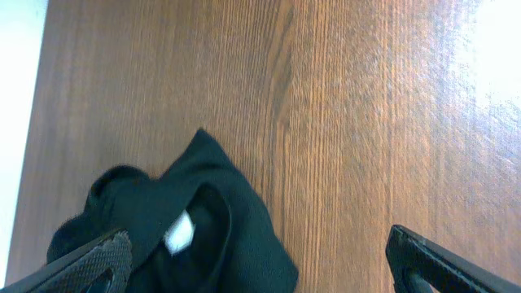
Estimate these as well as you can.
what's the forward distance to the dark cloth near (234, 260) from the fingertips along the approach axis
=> Measured along the approach axis, the fingertips are short of the dark cloth by 5.3 cm.
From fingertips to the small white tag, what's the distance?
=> From the fingertips, the distance to the small white tag comes to 11.3 cm.
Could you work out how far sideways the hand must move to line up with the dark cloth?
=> To be in line with the dark cloth, the fingertips should slide 1.7 cm to the left.
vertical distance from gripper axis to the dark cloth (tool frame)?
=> Relative to where the jaws point in the wrist view, the dark cloth is 7.3 cm down.
